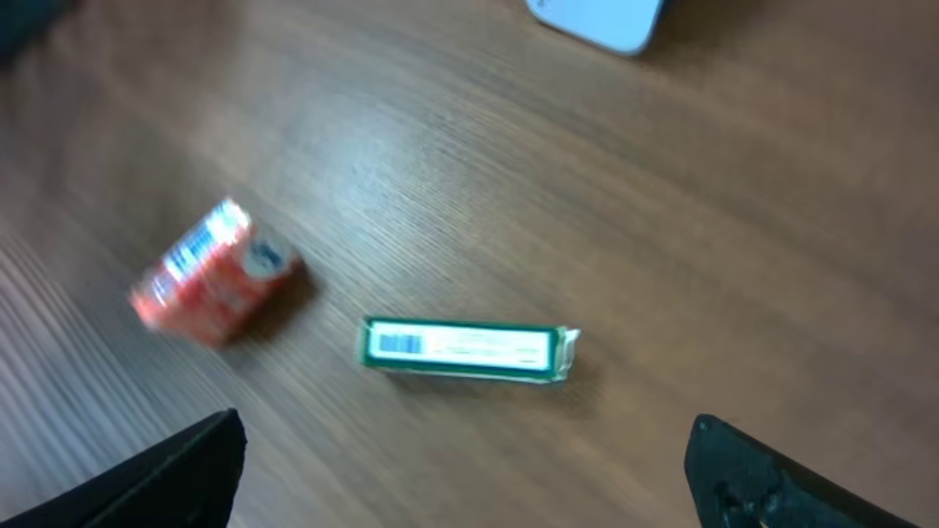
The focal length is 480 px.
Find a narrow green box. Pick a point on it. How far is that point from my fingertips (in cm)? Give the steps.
Where the fingertips would meet: pixel (463, 437), depth ≈ 9.5 cm
Narrow green box: pixel (496, 351), depth ≈ 21.2 cm
Forward = object depth - fingertip depth = 21.2 - 9.5 = 11.7 cm
Right of the fingertips ≈ 1.4 cm
Down from the fingertips ≈ 0.4 cm
Distance = √(forward² + right² + down²) = √(11.7² + 1.4² + 0.4²) = 11.8 cm
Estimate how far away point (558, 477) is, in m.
0.224
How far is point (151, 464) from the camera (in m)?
0.070
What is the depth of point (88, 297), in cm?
30.8
